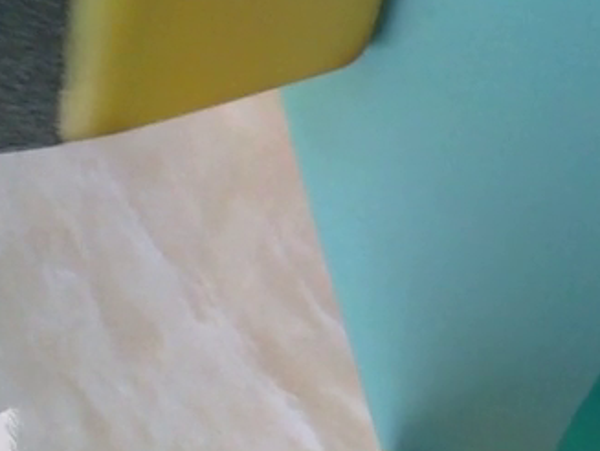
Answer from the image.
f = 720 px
The distance from the camera to the spot at <65, 329> exceeds that to the spot at <288, 294> by 6.2 cm.
The distance between the camera and the spot at <433, 175> comes out to 9.2 cm.
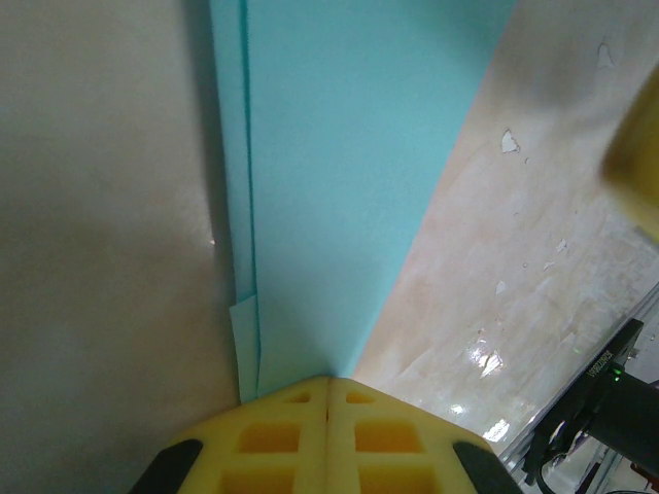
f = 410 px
The distance from the camera to the spot at <622, 84> exceeds that to the spot at <32, 32> by 10.3 cm.
The distance between the camera and the spot at <199, 450> comes out to 6.2 cm.
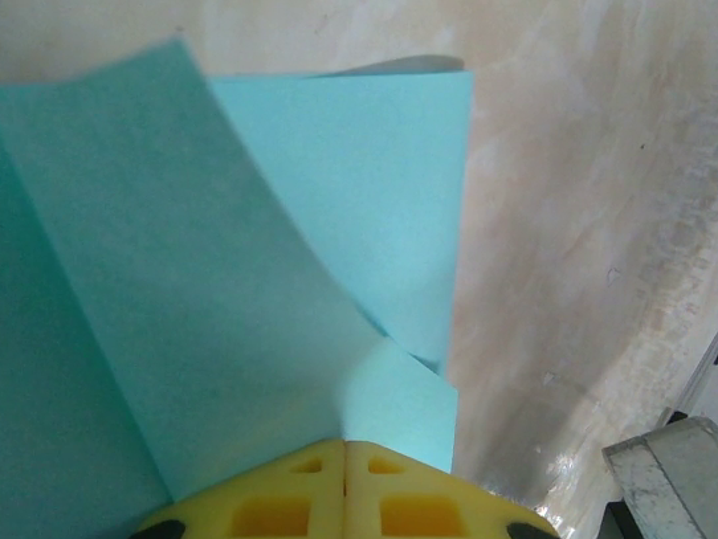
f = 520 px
The distance from the camera to the spot at <515, 180> exceeds that to the spot at <270, 428> by 4.0 cm.
The distance between the camera and the spot at <288, 57> comes out to 6.3 cm.
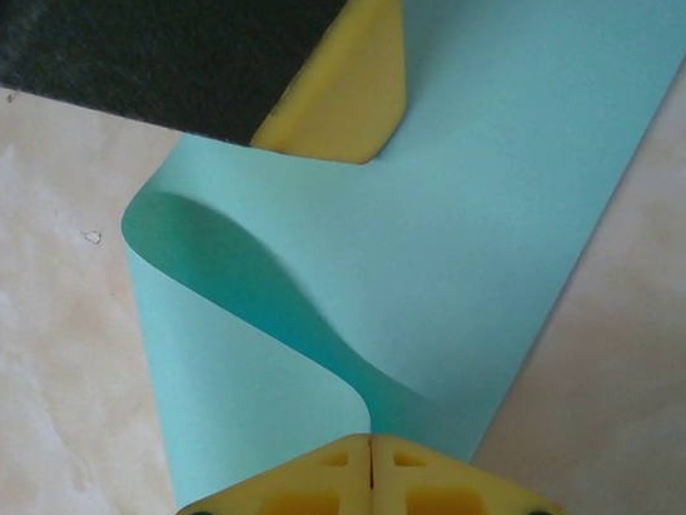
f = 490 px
The distance from the camera to the spot at <460, 249> exceeds that to the spot at <356, 3> by 3.0 cm.
The distance between the camera and the spot at <334, 258> comes out to 11.1 cm.
